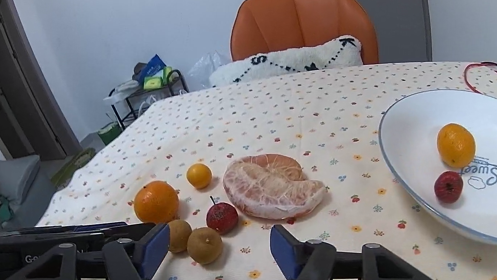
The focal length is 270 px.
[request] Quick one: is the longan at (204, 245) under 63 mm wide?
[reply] Yes
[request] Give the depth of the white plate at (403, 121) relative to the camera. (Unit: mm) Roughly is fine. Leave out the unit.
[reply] 210
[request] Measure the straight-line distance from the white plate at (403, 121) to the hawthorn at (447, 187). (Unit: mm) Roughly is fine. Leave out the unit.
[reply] 90
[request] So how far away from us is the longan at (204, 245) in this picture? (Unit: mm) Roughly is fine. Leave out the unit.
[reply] 187
